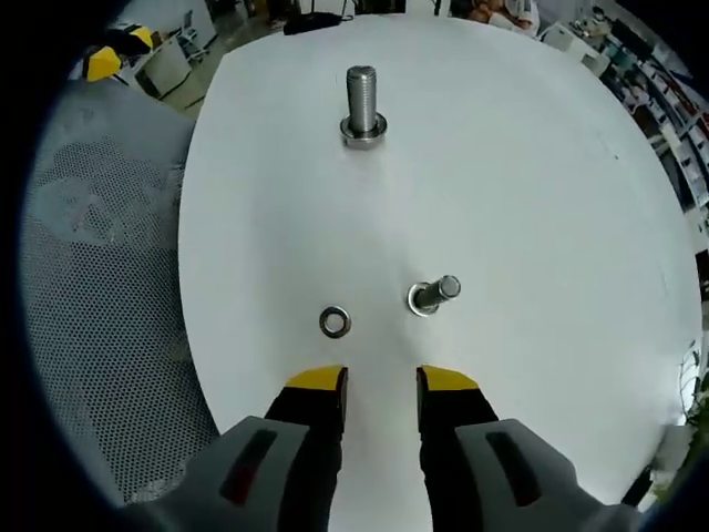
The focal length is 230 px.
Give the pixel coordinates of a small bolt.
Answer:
(432,295)

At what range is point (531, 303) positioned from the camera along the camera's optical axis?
0.469ft

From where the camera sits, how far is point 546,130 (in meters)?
0.190

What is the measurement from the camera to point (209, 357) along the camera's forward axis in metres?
0.135

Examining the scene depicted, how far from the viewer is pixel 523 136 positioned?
7.22 inches

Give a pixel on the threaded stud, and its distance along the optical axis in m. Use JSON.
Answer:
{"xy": [362, 105], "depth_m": 0.134}

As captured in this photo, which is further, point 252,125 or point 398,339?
point 252,125

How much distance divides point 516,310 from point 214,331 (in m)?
0.221

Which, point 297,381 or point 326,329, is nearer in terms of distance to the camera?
point 297,381

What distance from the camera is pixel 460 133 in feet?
0.591

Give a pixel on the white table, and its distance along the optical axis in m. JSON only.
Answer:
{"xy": [532, 166], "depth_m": 0.173}

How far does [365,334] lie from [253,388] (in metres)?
0.089

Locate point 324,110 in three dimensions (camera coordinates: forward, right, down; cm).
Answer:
(18.8, -4.4, -15.1)

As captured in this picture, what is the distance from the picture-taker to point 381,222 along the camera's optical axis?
0.519 ft

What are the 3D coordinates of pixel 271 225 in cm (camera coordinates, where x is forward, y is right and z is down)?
(15.9, -7.1, -2.9)

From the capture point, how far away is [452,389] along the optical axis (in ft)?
0.266

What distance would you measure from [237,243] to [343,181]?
93mm

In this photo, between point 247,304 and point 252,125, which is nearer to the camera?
point 247,304

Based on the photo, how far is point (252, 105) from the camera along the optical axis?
0.197 metres

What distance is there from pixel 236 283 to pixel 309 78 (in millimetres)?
245

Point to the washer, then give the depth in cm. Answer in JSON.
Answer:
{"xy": [335, 321], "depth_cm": 14.3}
